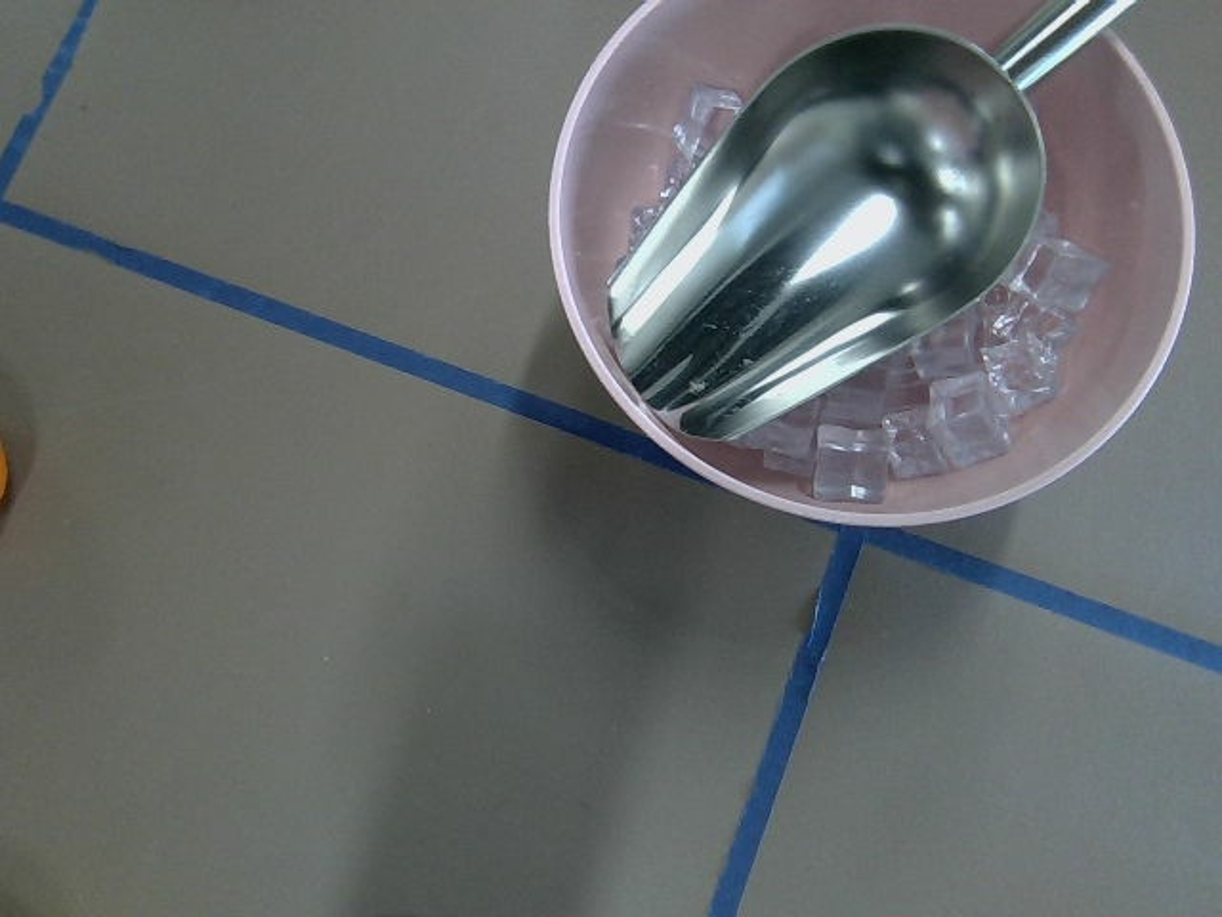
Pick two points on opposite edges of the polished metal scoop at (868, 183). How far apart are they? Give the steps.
Actual span ≈ 9.7 cm
Edge pixels: (757, 95), (992, 281)
Span in pixels = √((992 - 757)² + (281 - 95)²) = 300 px
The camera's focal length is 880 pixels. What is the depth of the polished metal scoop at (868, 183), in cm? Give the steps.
Depth = focal length × actual span / span in pixels = 880 × 9.7 / 300 = 28.5 cm
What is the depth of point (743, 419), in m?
0.294
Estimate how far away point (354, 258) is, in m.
0.380
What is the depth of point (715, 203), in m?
0.296
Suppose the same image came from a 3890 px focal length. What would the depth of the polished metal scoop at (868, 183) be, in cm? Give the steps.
Depth = focal length × actual span / span in pixels = 3890 × 9.7 / 300 = 125.8 cm
